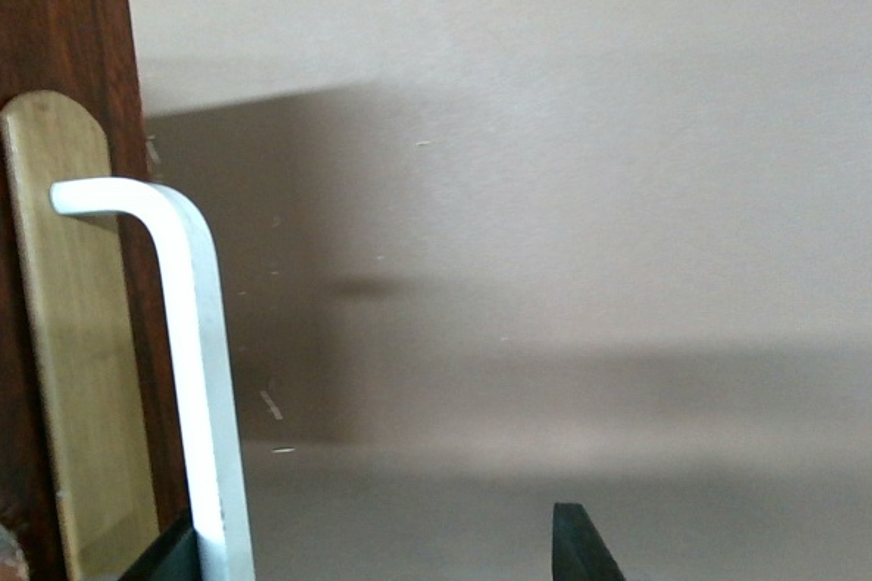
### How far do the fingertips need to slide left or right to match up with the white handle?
left: 4.3 centimetres

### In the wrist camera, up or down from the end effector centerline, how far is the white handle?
up: 8.3 centimetres

